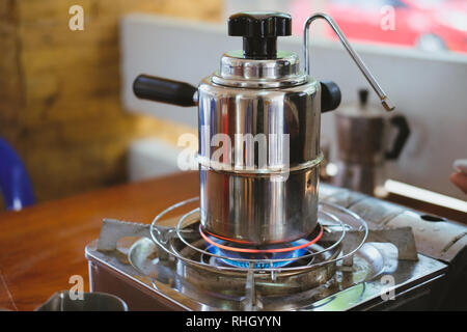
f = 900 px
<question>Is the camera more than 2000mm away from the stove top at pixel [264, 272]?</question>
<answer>no</answer>
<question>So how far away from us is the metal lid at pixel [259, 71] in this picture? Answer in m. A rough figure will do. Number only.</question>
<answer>0.75</answer>
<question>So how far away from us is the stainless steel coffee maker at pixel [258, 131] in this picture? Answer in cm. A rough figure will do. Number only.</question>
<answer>74</answer>
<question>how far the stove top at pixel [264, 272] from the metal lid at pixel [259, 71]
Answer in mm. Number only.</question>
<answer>171</answer>
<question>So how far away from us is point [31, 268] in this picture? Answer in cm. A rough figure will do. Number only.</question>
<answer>94</answer>
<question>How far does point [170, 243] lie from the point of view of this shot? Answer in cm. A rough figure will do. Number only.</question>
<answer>82</answer>
